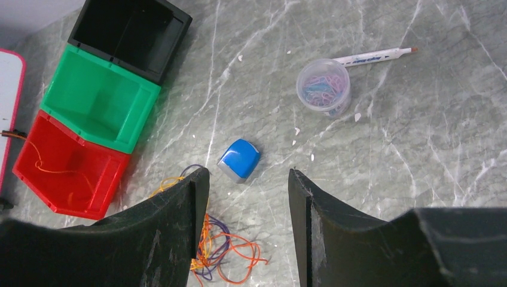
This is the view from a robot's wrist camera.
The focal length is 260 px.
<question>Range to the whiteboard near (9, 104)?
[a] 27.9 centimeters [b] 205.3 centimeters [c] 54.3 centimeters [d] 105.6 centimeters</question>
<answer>[c]</answer>
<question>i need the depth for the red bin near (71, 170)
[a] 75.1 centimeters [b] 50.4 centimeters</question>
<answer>[b]</answer>
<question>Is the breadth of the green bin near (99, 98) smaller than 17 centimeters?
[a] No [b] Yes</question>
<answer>[b]</answer>
